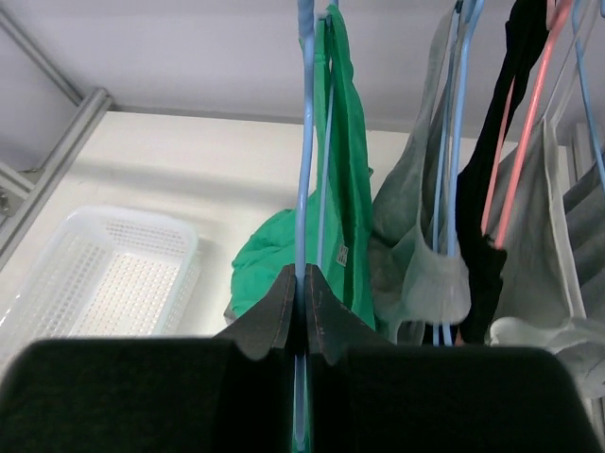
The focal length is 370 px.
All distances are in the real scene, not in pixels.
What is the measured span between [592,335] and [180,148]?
0.754 meters

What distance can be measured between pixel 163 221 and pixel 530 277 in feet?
1.615

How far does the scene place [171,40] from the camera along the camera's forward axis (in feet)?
2.290

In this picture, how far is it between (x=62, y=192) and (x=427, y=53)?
777 millimetres

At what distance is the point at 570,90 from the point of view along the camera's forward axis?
1.071 feet

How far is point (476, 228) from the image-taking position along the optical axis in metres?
0.284

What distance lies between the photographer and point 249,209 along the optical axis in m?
0.681

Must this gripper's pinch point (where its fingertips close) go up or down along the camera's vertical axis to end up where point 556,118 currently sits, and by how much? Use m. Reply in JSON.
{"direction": "up", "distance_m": 0.123}

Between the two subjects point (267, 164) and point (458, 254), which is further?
point (267, 164)

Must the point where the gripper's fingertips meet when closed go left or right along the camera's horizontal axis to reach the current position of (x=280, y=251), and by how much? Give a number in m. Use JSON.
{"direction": "left", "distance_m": 0.032}

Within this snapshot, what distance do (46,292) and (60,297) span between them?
0.089 ft

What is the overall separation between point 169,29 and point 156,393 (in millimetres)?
790

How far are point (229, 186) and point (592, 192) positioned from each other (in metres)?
0.561

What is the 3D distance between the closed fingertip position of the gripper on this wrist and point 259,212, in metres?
0.532

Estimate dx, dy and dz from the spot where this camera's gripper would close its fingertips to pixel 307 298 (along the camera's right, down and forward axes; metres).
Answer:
(0.003, 0.002, -0.040)

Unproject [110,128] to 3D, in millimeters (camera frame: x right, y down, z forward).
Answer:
(-458, -243, 868)

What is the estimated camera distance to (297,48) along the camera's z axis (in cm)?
64.0

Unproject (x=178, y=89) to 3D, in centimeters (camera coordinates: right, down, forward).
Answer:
(-27.8, -31.5, 81.3)

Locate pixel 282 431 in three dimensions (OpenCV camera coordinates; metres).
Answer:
(-0.004, 0.038, 0.070)

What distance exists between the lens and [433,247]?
11.61 inches

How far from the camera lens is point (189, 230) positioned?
0.554 meters

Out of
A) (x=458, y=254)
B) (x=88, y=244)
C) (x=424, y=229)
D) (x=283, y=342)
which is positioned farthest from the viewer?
(x=88, y=244)

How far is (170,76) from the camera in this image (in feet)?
2.572

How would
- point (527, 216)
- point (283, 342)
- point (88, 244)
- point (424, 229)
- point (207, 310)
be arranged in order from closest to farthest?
point (283, 342) < point (424, 229) < point (527, 216) < point (207, 310) < point (88, 244)

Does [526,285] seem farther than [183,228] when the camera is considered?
No

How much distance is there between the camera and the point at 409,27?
556 mm

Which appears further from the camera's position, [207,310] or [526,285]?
[207,310]
